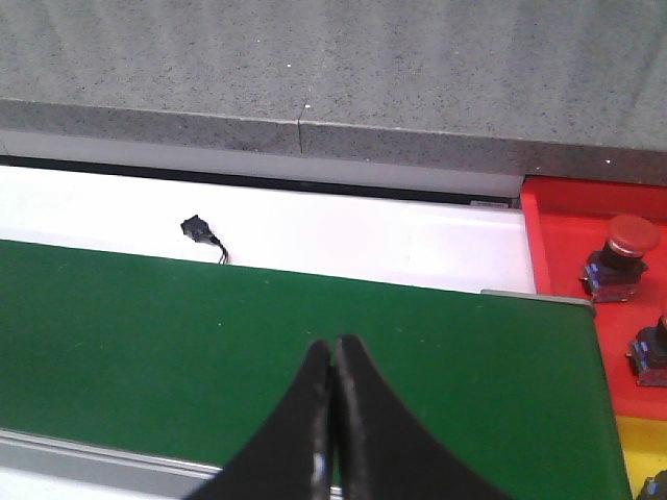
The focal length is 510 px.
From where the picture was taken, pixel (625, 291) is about 439 mm away.
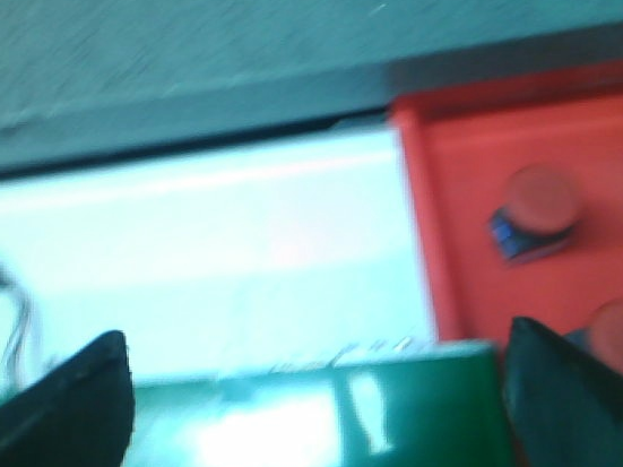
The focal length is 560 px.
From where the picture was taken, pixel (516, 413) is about 111 mm away.
